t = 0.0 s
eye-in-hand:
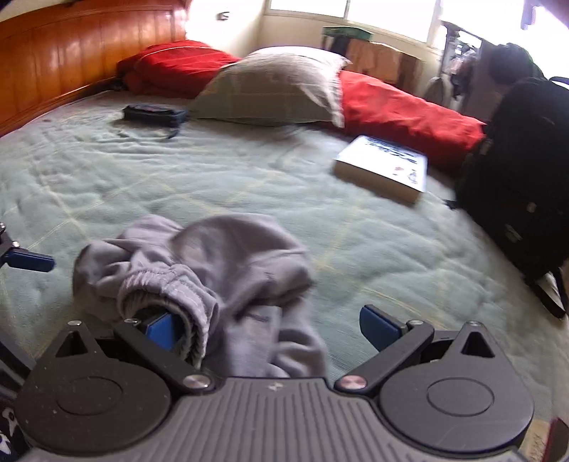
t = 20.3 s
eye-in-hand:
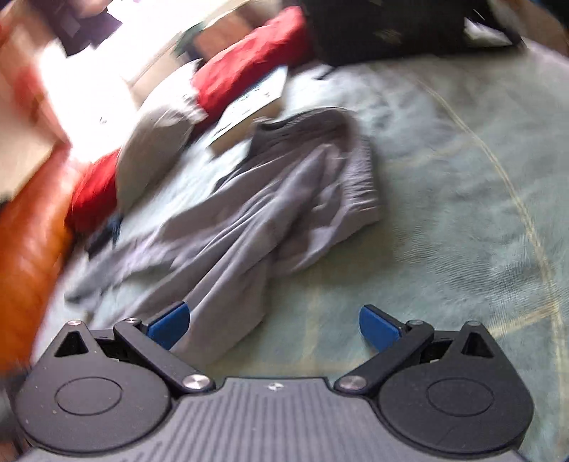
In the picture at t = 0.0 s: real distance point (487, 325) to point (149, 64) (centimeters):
127.2
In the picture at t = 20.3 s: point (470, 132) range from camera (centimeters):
17.5
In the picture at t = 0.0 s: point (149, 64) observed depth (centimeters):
79.4
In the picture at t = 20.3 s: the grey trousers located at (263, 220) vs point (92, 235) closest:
grey trousers located at (263, 220)
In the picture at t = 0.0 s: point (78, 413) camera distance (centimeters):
3.6
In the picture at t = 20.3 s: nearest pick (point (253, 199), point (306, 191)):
point (306, 191)
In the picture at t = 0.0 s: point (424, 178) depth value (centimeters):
55.4
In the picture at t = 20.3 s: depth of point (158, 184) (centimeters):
68.5
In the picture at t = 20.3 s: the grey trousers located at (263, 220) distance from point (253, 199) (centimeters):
6.8
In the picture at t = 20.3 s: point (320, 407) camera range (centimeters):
4.8
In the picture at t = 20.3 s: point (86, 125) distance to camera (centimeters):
158.8
